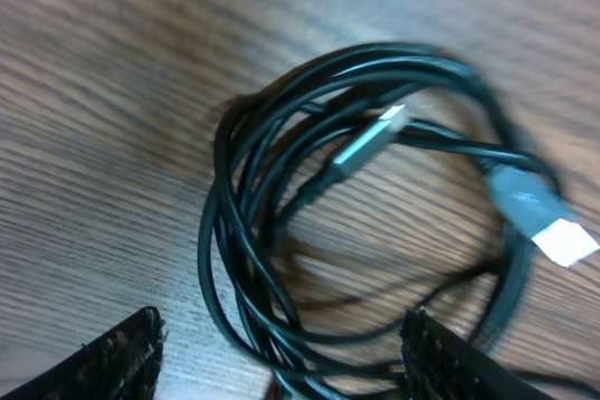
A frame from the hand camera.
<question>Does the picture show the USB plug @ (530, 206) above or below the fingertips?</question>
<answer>The USB plug @ (530, 206) appears above the fingertips in the picture.</answer>
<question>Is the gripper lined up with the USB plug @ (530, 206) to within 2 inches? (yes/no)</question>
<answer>no</answer>
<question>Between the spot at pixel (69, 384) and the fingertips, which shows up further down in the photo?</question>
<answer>In the photo, the spot at pixel (69, 384) appears further down.</answer>
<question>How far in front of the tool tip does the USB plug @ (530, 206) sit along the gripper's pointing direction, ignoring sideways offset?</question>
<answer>It's 0.04 metres.</answer>
